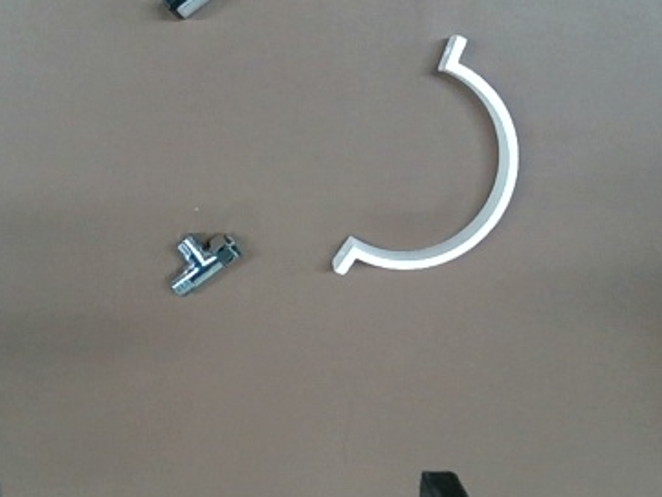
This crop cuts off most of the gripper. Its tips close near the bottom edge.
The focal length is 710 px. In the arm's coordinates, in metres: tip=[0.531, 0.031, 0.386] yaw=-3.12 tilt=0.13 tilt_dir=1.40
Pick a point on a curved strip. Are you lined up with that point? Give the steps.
Curved strip: at (356, 250)
Going straight down, the gripper lands at: (257, 195)
Offset right in the picture ≈ 0.075 m
Offset up in the picture ≈ -0.041 m
Picture right, in the arm's axes = (cos(yaw), sin(yaw)) = (cos(-3.12), sin(-3.12)) = (-1.000, -0.022)
Picture up, in the arm's axes = (-sin(yaw), cos(yaw)) = (0.022, -1.000)
Move = offset right × picture right + offset up × picture up = 0.075 × (-1.000, -0.022) + (-0.041) × (0.022, -1.000) = (-0.076, 0.039) m
New position = tip + move = (0.531, 0.031) + (-0.076, 0.039) = (0.455, 0.070) m
Length of the move = √((-0.076)² + 0.039²) = 0.085 m
Lined up (within 0.02 m)? 0.085 ≥ 0.02, so no
